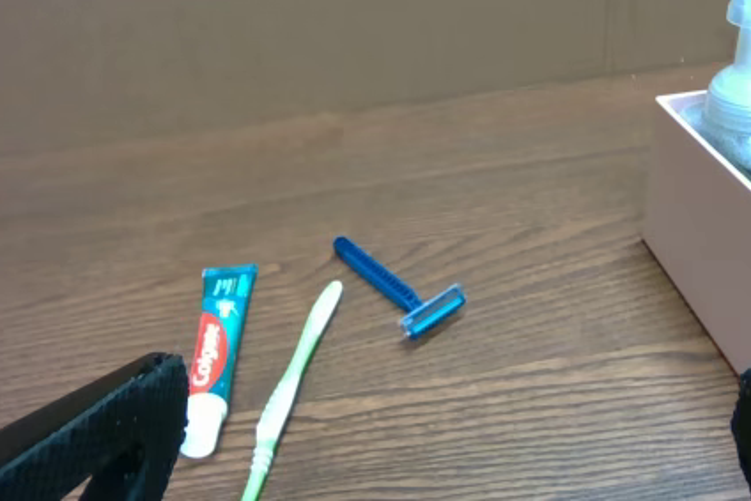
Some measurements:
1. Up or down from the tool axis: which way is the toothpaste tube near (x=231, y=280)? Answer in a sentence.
The gripper should go down.
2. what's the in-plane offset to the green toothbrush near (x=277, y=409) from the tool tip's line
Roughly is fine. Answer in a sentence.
Translate 9 centimeters left and 16 centimeters down.
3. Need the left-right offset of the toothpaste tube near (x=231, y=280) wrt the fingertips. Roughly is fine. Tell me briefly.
Estimate: 15 centimeters left.
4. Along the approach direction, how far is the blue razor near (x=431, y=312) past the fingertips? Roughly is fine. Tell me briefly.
19 centimeters ahead.
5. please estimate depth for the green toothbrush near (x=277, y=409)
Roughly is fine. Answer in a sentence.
Its depth is about 29 centimeters.
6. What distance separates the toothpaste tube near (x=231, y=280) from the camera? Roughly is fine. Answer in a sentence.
I'd say 37 centimeters.
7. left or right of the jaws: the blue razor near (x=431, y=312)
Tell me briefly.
Left, judging by the image.
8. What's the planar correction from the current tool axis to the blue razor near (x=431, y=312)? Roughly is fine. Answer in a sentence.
It's 1 centimeter left and 14 centimeters down.
